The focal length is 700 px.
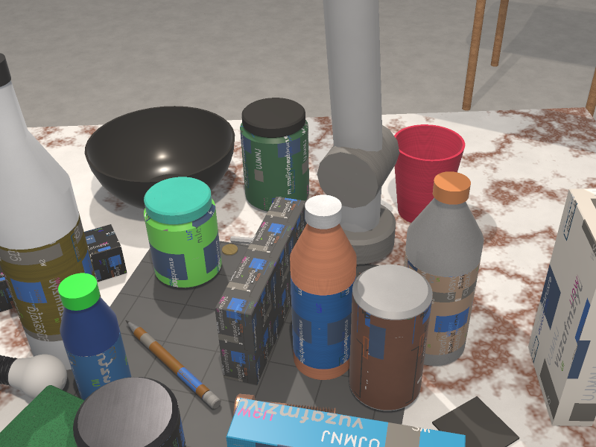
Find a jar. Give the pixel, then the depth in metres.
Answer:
(182, 232), 0.709 metres

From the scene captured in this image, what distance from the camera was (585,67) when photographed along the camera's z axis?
2.587 meters

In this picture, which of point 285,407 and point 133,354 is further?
point 133,354

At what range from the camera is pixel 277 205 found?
0.723 m

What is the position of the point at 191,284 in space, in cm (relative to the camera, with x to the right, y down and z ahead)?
(-11.4, 6.5, 75.2)

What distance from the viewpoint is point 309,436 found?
550 millimetres

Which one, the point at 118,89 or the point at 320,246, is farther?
the point at 118,89

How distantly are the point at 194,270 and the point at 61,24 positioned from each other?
2.636 meters

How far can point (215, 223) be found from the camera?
741 mm

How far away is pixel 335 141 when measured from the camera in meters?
0.727

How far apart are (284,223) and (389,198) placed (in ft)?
0.775

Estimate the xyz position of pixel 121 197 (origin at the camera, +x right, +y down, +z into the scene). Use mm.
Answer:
(-210, -31, 832)

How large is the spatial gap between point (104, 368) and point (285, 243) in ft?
0.661

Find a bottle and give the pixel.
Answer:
(446, 264)

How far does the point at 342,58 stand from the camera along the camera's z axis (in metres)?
0.660

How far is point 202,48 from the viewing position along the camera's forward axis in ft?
9.200

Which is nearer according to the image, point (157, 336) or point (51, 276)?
point (51, 276)

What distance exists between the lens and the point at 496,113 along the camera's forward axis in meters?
1.064

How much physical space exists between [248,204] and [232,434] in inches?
15.18
